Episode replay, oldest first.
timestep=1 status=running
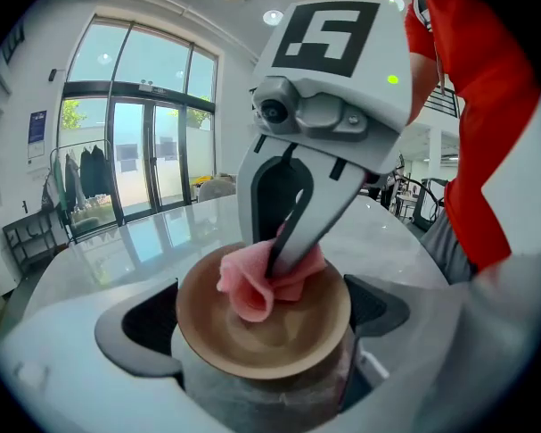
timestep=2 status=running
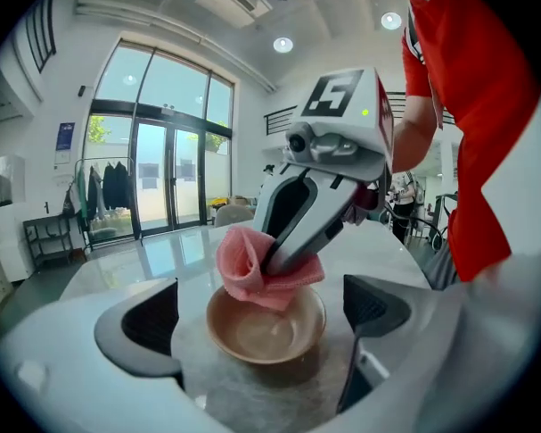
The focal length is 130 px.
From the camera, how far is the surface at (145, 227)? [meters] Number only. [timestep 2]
2.24

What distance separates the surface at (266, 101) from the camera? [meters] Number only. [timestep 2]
4.61

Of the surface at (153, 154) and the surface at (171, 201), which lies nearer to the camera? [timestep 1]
surface at (153, 154)

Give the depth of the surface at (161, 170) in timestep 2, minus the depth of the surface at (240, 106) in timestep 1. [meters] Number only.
-1.37

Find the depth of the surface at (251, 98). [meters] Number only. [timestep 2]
3.92

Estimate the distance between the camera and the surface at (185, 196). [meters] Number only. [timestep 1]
3.08

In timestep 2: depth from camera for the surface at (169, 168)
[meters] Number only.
2.53

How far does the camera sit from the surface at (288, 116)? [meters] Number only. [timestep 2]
4.24

